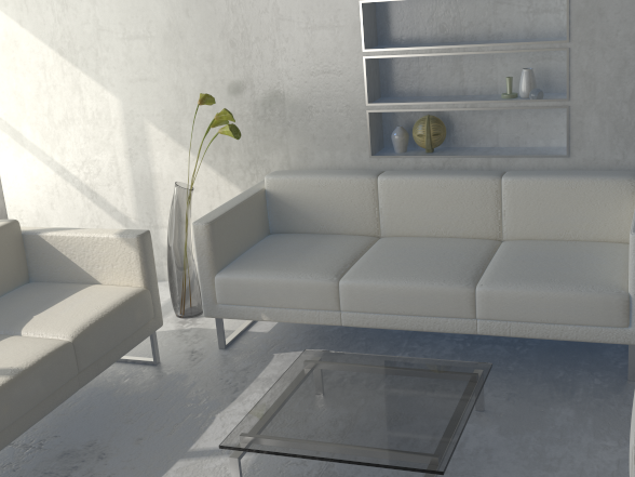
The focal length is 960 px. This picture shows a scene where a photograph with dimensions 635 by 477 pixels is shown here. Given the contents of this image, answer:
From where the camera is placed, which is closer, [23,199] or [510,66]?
[510,66]

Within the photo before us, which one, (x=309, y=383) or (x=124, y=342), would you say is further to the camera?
(x=124, y=342)

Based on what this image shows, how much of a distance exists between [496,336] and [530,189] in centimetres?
65

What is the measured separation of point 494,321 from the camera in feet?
12.4

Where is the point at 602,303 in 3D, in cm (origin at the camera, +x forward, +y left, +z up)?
(357, -106, -24)

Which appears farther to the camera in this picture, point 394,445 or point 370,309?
point 370,309

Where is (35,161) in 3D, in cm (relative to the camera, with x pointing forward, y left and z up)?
(532, 157, 43)

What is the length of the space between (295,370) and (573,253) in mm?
1291

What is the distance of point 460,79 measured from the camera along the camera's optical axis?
4580 millimetres

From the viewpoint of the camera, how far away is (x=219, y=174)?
4.94 m

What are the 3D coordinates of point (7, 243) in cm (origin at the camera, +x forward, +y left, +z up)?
(409, 133, -2)

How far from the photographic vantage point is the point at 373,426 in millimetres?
3071

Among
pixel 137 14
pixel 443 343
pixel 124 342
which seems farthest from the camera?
pixel 137 14

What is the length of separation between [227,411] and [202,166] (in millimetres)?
1672

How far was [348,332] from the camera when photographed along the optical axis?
14.2ft

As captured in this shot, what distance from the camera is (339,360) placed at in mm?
3587

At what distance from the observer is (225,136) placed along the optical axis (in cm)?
487

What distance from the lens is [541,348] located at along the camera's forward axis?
158 inches

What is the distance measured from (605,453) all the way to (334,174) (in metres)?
1.88

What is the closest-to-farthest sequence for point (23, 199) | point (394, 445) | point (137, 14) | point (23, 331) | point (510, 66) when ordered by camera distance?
point (394, 445) < point (23, 331) < point (510, 66) < point (137, 14) < point (23, 199)

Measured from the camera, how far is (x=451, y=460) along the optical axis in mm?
3198

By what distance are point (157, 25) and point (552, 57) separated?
1.94 meters

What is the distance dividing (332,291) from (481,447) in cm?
99
